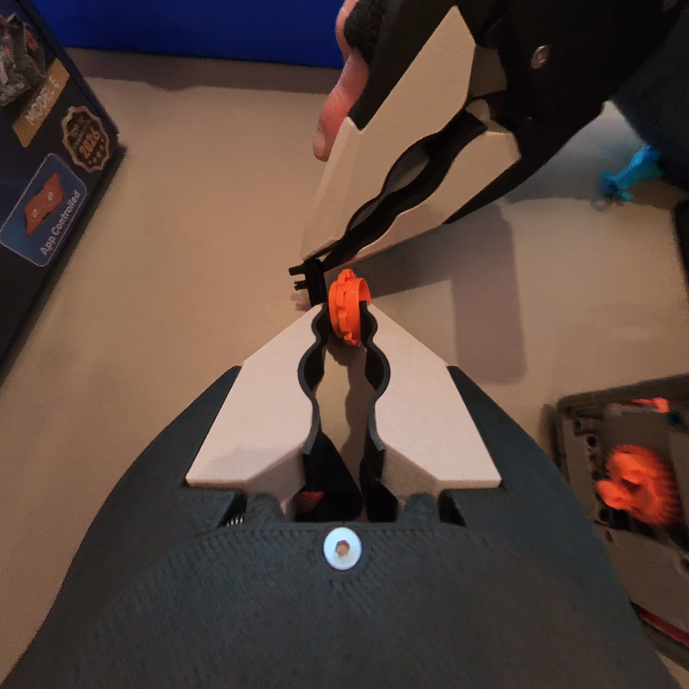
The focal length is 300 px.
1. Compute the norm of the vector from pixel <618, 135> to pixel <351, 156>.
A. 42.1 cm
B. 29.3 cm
B
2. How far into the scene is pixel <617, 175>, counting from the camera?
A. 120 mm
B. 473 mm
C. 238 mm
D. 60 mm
C
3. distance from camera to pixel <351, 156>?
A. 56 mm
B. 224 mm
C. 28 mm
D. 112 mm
D
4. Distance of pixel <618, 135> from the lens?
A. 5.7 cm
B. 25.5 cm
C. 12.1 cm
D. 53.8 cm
B
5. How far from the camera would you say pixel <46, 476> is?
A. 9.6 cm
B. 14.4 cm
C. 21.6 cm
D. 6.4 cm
B
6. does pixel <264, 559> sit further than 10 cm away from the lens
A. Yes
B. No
B
